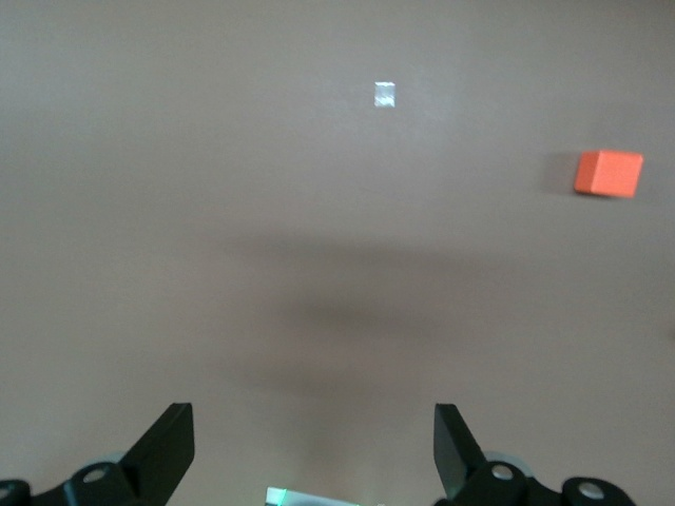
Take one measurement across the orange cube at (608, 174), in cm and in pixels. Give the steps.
Physical size: about 5.1 cm
Edges: (606, 195), (611, 151)
Size in pixels = sqrt((611 - 606)^2 + (195 - 151)^2) = 44 px
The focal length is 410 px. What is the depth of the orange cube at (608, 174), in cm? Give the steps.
Depth = focal length * physical size / size in pixels = 410 * 5.1 / 44 = 47.5 cm
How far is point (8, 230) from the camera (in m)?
0.63
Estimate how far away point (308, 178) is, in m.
0.56
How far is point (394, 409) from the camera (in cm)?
63.1
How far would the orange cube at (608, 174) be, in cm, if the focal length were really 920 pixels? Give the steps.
Depth = focal length * physical size / size in pixels = 920 * 5.1 / 44 = 106.6 cm
